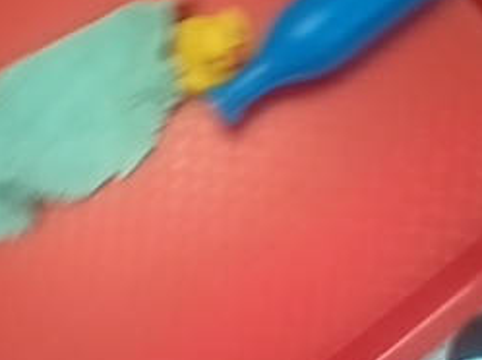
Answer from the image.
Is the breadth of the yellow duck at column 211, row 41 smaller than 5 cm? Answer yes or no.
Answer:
Yes.
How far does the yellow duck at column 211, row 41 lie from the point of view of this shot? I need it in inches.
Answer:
The yellow duck at column 211, row 41 sits about 10.0 in away.
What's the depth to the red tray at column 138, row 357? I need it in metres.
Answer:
0.256 m or so.
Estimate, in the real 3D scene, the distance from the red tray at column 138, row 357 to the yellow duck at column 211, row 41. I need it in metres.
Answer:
roughly 0.129 m
